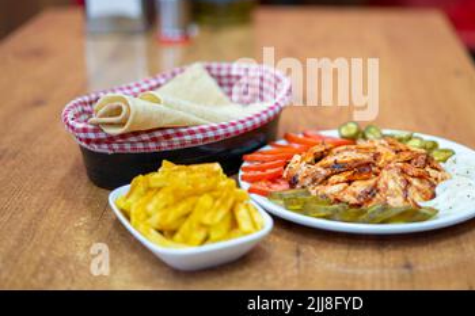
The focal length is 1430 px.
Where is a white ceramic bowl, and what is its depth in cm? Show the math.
Position in the image: (196, 252)
Endpoints: (117, 217), (251, 248)
Size in pixels = √((251 - 117)² + (248 - 217)²) = 138 px
True size ≈ 13.1 cm
Distance = focal length × true size / size in pixels = 1430 × 13.1 / 138 = 135.7 cm
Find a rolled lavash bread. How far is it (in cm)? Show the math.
Position in the image: (170, 105)
Endpoints: (90, 120), (265, 103)
Size in pixels = √((265 - 90)² + (120 - 103)²) = 176 px
True size ≈ 19.3 cm
Distance = focal length × true size / size in pixels = 1430 × 19.3 / 176 = 156.8 cm
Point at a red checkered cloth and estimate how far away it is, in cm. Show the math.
Position in the image: (189, 136)
Endpoints: (72, 133), (289, 87)
Size in pixels = √((289 - 72)² + (133 - 87)²) = 222 px
True size ≈ 25.0 cm
Distance = focal length × true size / size in pixels = 1430 × 25.0 / 222 = 161.0 cm
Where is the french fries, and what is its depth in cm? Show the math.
Position in the image: (189, 206)
Endpoints: (117, 200), (259, 213)
Size in pixels = √((259 - 117)² + (213 - 200)²) = 143 px
True size ≈ 14.0 cm
Distance = focal length × true size / size in pixels = 1430 × 14.0 / 143 = 140.0 cm
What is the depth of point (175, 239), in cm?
137.1
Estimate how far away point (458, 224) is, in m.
1.467
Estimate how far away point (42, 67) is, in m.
2.124
